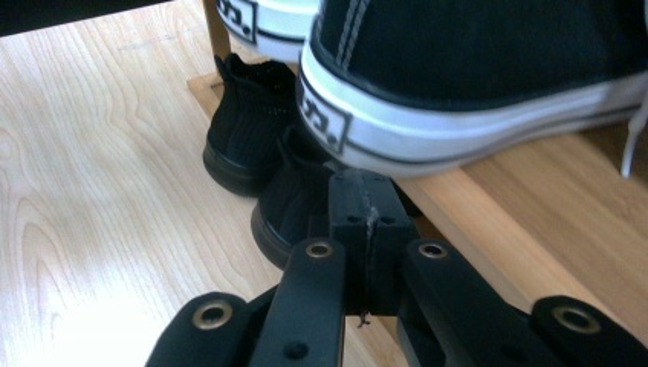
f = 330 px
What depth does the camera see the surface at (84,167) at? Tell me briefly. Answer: That's 31.9 centimeters.
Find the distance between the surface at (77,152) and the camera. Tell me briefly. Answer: I'd say 32.8 centimeters.
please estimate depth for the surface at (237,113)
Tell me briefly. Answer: It's 25.4 centimeters away.
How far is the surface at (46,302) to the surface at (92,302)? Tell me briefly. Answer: roughly 3.3 centimeters
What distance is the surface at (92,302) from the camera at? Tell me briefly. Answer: 25.6 centimeters, roughly.
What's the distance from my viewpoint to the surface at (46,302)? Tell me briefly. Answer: The depth is 25.2 centimeters.
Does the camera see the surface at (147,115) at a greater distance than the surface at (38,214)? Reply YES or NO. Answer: YES
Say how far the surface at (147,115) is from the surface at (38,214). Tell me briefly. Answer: Somewhere around 13.8 centimeters.
